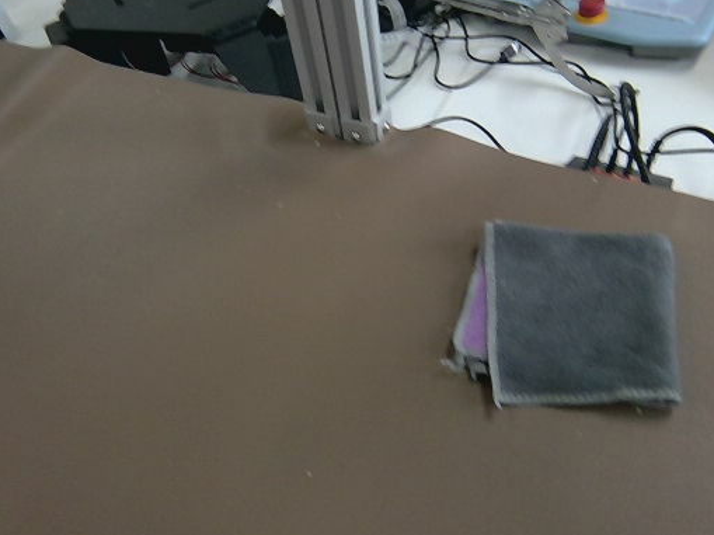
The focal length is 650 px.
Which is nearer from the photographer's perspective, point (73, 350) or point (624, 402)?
point (624, 402)

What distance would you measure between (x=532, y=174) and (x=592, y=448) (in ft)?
0.70

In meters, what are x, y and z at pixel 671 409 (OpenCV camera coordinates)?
(0.179, 0.081, 0.371)

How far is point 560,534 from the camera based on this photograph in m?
0.34

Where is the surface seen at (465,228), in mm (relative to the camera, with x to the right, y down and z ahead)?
(78, -29, 470)

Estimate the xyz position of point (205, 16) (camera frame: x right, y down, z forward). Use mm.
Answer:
(-156, -259, 662)

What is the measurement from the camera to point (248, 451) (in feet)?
1.29

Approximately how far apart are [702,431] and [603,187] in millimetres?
187

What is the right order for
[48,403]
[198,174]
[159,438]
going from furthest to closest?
1. [198,174]
2. [48,403]
3. [159,438]

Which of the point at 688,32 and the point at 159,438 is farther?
the point at 688,32

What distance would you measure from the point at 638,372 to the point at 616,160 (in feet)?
0.85

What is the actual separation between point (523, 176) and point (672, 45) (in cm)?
32.1

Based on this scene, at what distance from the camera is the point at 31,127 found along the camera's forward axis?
0.62 m

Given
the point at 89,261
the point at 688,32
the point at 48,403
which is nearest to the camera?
the point at 48,403

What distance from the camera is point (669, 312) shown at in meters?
0.40

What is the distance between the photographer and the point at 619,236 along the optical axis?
43.3 cm

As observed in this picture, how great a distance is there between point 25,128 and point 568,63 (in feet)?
1.87

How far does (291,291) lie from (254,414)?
9.3 centimetres

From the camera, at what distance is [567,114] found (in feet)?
2.20

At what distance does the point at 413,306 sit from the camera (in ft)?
1.44

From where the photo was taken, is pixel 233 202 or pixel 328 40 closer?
pixel 328 40

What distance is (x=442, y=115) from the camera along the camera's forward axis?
698 mm

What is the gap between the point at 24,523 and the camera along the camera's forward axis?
386 mm
